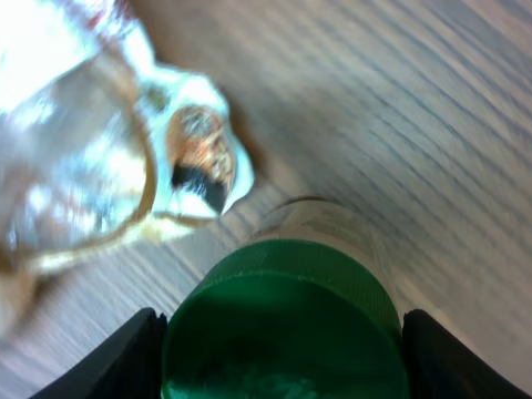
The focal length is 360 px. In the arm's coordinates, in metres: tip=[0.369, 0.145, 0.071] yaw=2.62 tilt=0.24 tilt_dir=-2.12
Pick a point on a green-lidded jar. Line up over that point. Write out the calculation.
Green-lidded jar: pixel (284, 328)
Spot straight below the gripper: (294, 329)
Gap right in the image ~ -0.002 m
Gap up in the image ~ 0.012 m
Image right, in the arm's axes = (cos(yaw), sin(yaw)) = (cos(2.62), sin(2.62)) = (-0.867, 0.498)
Image up, in the arm's axes = (-sin(yaw), cos(yaw)) = (-0.498, -0.867)
Move = gap right * image right + gap up * image up = -0.002 * (-0.867, 0.498) + 0.012 * (-0.498, -0.867) = (-0.004, -0.011) m
Target = tip + move = (0.369, 0.145) + (-0.004, -0.011) = (0.365, 0.134) m
Distance to move = sqrt((-0.004)**2 + (-0.011)**2) = 0.012 m
Lined up to begin with (within 0.02 m)? 0.012 < 0.02, so yes
